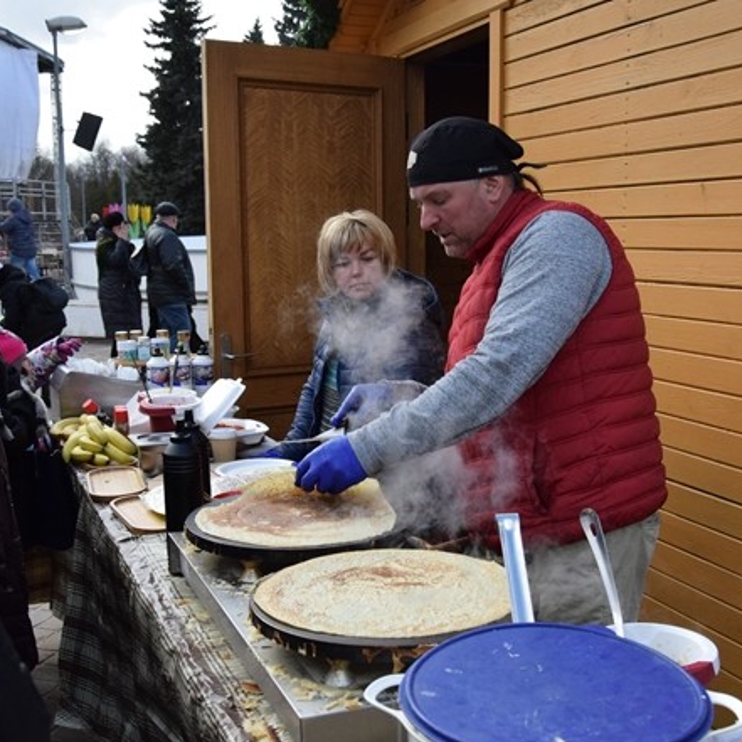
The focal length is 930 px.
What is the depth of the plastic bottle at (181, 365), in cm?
479.7
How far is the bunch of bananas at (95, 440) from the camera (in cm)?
391.8
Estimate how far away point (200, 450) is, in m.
2.67
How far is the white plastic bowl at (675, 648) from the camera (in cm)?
159.7
